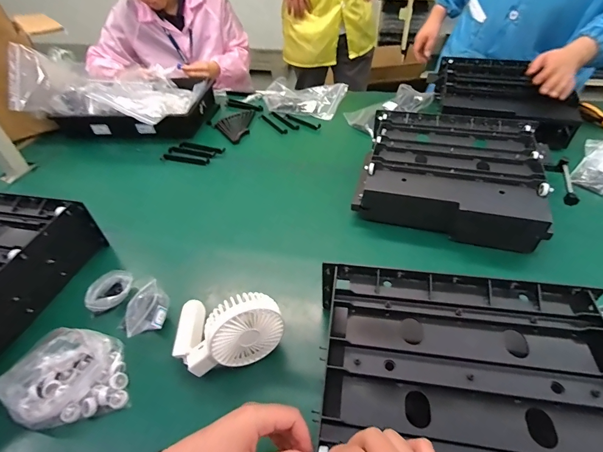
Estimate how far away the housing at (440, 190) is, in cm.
70.4
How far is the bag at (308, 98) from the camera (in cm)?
110.4
